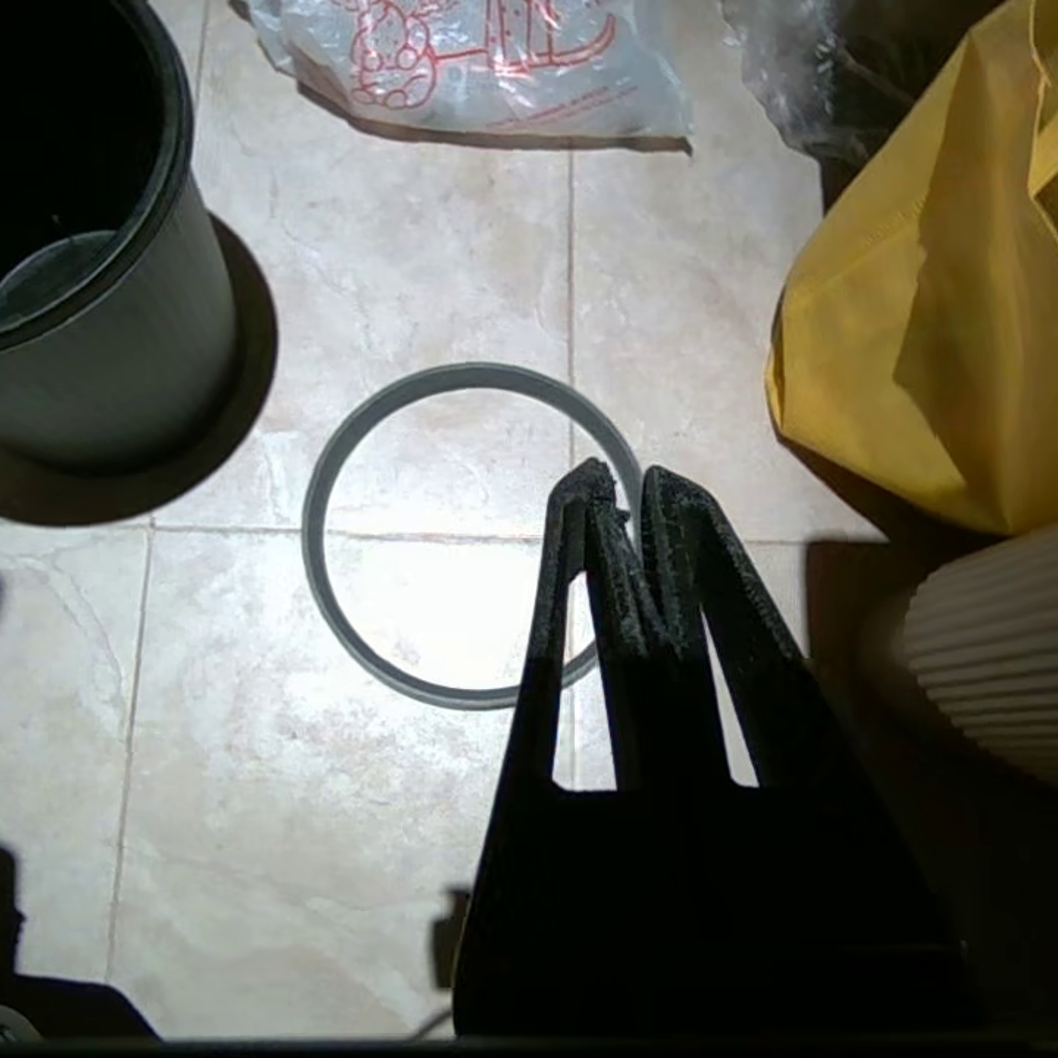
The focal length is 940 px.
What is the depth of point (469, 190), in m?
0.76
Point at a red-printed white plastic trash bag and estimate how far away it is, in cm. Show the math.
Pixel: (497, 68)
Opposite edges: (281, 69), (673, 69)
Span in the image = 673 − 281 = 392 px
True span ≈ 31.1 cm
Distance from the camera = focal length × true span / span in the image = 940 × 31.1 / 392 = 74.6 cm
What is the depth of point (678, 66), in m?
0.80
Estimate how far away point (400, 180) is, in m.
0.75
